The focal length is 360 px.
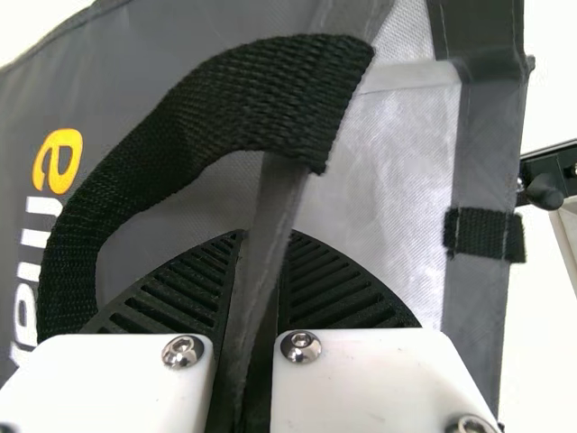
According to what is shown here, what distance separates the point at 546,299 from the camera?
17.25 inches

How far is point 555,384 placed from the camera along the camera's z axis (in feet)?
1.456

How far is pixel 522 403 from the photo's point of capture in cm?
45.7

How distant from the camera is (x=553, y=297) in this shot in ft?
1.421

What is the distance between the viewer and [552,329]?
44.1 cm

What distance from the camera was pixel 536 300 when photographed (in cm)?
44.6

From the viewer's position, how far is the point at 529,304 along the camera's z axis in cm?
45.2
